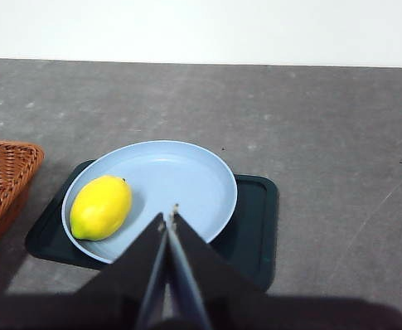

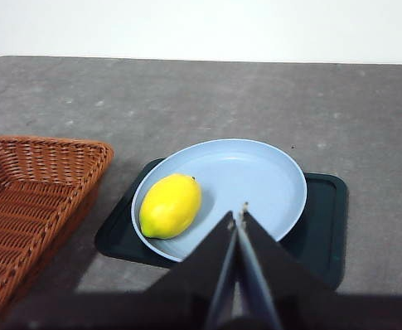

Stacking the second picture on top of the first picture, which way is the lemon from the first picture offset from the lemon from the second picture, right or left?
left
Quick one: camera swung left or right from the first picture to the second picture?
left
